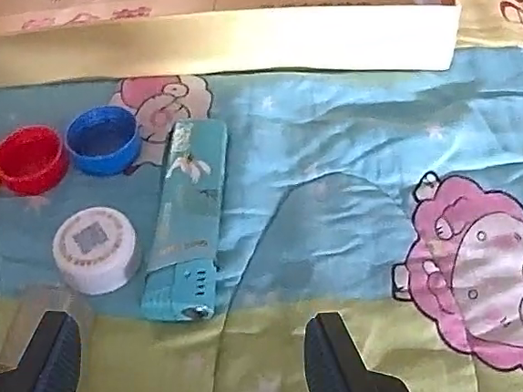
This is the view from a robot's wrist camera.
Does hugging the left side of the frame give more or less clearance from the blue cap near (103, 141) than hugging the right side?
less
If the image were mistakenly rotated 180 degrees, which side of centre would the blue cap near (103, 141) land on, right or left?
right
